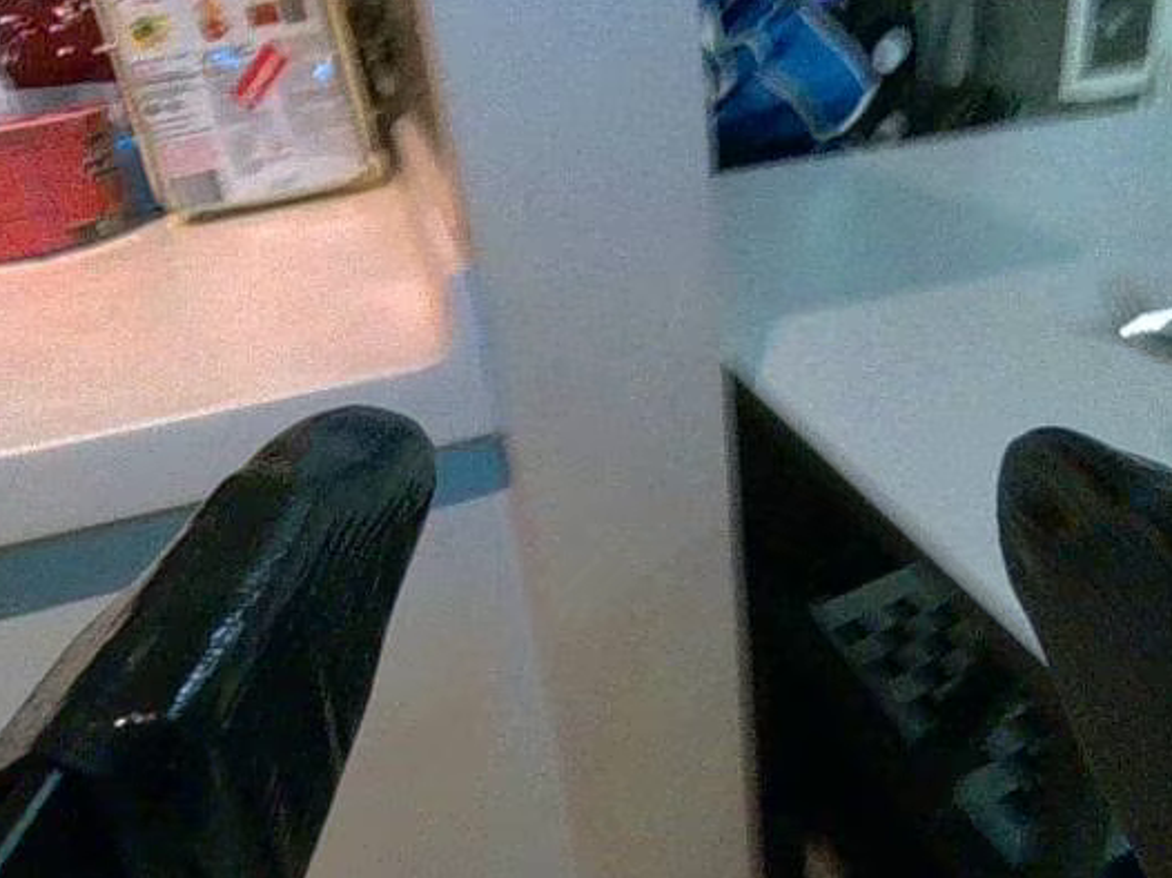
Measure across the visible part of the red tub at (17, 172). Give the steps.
True size ≈ 7.9 cm
Edge pixels: (9, 120), (31, 256)
Apparent size = sqrt((31 - 9)^2 + (256 - 120)^2) = 138 px
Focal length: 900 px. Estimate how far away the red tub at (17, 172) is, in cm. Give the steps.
Distance = focal length * true size / apparent size = 900 * 7.9 / 138 = 51.5 cm
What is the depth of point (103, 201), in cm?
55.8
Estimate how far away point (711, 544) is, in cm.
40.1
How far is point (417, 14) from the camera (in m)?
0.300
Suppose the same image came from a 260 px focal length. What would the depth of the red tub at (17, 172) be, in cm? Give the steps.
Distance = focal length * true size / apparent size = 260 * 7.9 / 138 = 14.9 cm
